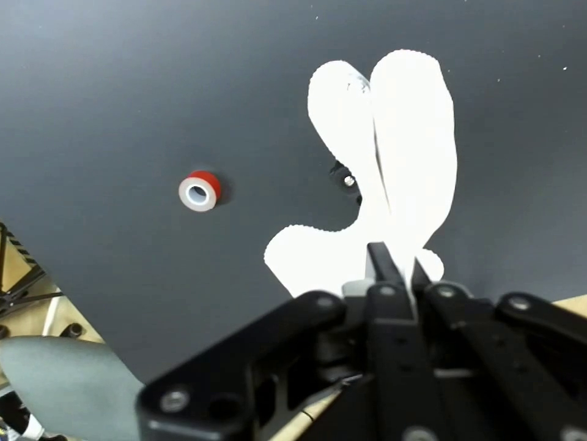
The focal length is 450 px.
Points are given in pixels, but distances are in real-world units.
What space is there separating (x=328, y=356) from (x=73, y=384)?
1.556 m

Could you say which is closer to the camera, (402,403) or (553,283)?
(402,403)

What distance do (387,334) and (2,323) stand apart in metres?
2.308

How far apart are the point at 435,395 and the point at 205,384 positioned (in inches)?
1.74

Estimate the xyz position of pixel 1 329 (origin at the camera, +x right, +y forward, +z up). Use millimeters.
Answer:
(-1259, 1989, -470)

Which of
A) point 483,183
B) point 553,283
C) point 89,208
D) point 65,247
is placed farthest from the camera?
point 65,247

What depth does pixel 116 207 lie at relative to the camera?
684 mm

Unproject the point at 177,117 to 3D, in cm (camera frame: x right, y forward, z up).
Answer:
(-15.2, 59.5, 13.4)

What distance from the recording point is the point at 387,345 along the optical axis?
0.095 meters

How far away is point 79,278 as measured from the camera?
0.770 m

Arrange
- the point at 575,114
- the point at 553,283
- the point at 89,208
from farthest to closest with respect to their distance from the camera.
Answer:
the point at 89,208 → the point at 553,283 → the point at 575,114

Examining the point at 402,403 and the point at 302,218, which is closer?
the point at 402,403

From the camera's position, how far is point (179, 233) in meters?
0.689

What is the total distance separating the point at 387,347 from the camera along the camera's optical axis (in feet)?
0.310

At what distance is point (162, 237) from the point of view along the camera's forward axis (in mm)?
699

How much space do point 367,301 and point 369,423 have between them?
0.145 feet

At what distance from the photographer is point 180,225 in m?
0.680

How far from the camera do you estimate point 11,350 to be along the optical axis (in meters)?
1.427

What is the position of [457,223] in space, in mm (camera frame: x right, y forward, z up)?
(224, 605, -5)

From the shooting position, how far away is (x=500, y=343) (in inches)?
3.75

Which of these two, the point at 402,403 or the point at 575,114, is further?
the point at 575,114

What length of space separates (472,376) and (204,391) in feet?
0.182

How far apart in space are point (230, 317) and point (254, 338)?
2.216 ft
